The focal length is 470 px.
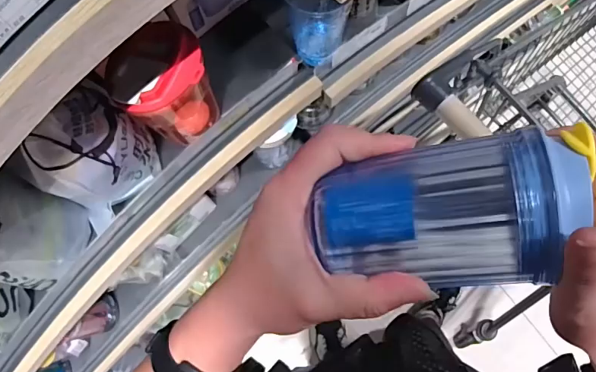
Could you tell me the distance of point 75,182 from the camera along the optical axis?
379mm

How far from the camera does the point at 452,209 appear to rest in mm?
245

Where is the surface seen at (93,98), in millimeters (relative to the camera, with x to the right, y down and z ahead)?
(-171, -79, 364)

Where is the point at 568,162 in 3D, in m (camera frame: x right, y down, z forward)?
(0.127, -0.016, 0.198)

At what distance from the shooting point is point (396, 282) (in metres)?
0.222

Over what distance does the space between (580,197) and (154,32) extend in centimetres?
33.8

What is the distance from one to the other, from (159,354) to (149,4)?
212 millimetres

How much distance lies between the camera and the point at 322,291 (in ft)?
0.760

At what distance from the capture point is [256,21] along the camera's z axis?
0.539 metres

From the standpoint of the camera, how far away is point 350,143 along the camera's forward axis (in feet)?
0.802

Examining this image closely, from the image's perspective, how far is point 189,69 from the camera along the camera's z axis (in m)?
0.376

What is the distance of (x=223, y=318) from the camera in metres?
0.266

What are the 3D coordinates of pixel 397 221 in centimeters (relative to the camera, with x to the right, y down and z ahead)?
(4.9, 1.7, 23.0)

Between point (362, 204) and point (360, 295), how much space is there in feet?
0.149

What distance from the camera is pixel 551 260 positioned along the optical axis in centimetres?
19.9
